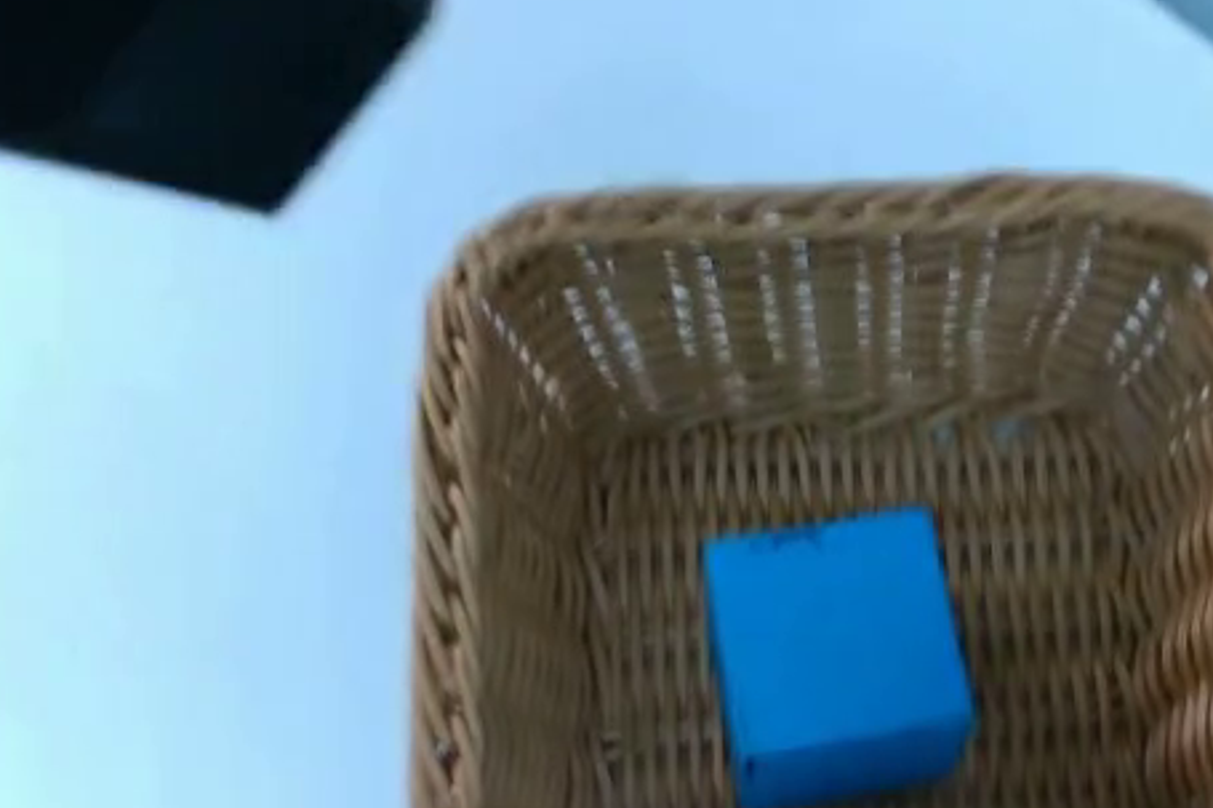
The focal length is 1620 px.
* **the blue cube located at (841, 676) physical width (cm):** 5.1
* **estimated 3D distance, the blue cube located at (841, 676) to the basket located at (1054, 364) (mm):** 116
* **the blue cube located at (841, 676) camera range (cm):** 33.7
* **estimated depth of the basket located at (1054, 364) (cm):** 40.4
